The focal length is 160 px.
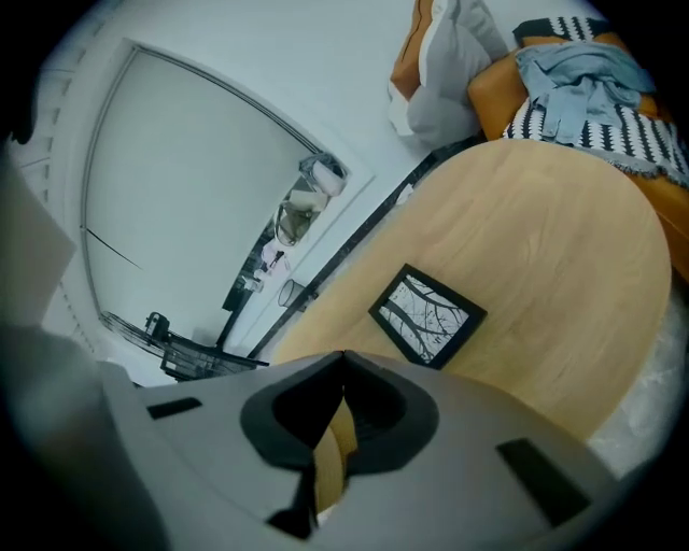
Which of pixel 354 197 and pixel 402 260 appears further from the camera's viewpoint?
pixel 354 197

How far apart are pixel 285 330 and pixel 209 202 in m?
1.315

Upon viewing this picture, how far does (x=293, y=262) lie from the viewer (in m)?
1.200

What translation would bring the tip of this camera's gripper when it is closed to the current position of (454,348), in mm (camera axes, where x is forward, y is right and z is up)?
(60, 142, -38)

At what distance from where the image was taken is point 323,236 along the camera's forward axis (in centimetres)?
114.7

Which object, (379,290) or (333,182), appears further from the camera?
(333,182)

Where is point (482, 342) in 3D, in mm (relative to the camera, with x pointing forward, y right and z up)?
(150, 164, -82)

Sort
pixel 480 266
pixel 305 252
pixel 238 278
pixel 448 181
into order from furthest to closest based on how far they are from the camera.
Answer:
1. pixel 238 278
2. pixel 305 252
3. pixel 448 181
4. pixel 480 266

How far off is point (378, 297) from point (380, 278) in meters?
0.046

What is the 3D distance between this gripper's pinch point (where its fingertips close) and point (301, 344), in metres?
0.355

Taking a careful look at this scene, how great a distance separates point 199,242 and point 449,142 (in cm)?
179.9

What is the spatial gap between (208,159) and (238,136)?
269 millimetres

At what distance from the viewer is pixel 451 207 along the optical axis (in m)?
0.265

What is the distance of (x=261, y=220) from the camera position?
3.865 feet

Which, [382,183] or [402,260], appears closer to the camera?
[402,260]

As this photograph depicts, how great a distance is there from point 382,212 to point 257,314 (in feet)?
4.653

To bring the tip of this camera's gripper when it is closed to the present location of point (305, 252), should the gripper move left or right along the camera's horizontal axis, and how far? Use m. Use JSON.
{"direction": "left", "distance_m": 0.281}

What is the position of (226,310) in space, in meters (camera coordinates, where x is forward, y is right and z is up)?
(1.537, -1.285, -0.406)

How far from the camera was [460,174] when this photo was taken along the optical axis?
277 mm

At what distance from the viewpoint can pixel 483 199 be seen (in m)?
0.218

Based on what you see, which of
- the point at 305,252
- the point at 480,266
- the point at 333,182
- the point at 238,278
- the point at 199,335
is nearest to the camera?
the point at 480,266

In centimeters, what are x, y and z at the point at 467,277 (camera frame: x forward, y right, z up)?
(19.7, 17.3, -0.5)

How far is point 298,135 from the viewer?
0.895 meters

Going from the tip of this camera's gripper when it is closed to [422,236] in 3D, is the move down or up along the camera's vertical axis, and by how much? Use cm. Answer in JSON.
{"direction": "up", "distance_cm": 12.4}

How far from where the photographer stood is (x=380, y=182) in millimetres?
1015

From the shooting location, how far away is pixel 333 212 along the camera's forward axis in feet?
3.481

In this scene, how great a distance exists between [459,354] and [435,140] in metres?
0.819
